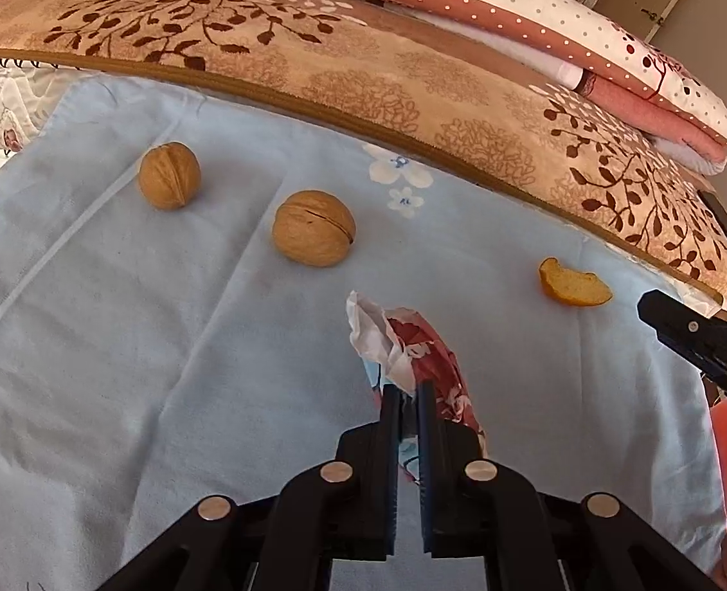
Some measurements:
nearest to cam (the crumpled wrapper at (406,345)|the point at (103,206)): crumpled wrapper at (406,345)
distance the crumpled wrapper at (406,345) to the peel at (574,284) (inches): 6.1
front-most of the point at (479,494), the peel at (574,284): point at (479,494)
more distant: the point at (339,363) or the point at (477,231): point at (477,231)
farther one between the point at (657,418) and the point at (424,101): point at (424,101)
point-to-point distance the point at (472,565)–the point at (339,363) (inches): 4.1
camera depth of the point at (472,565) (inches): 5.1
distance between the point at (477,231) and the point at (479,494) (inches): 7.6
